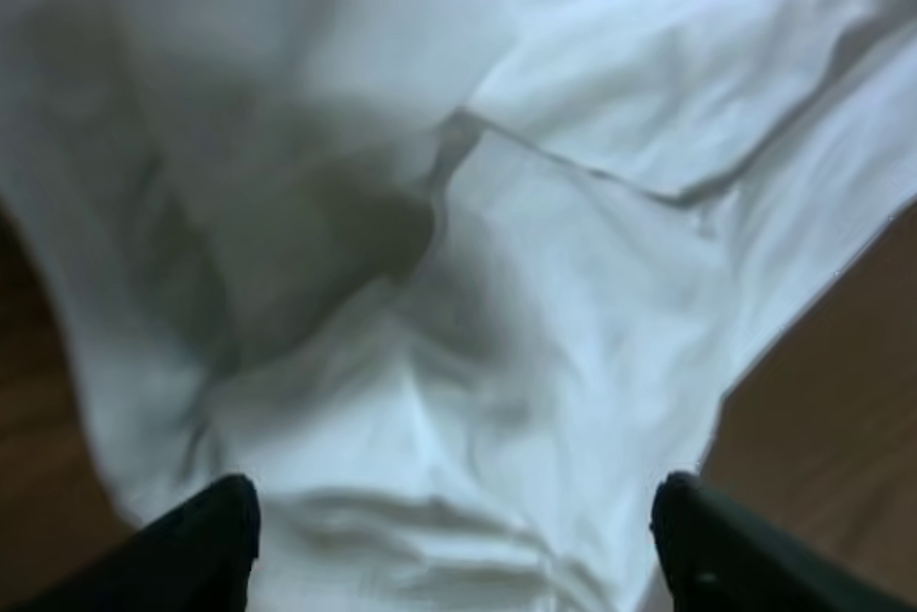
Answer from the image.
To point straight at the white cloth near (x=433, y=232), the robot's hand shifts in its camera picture up.
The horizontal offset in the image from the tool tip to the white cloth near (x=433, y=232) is 8 mm left.
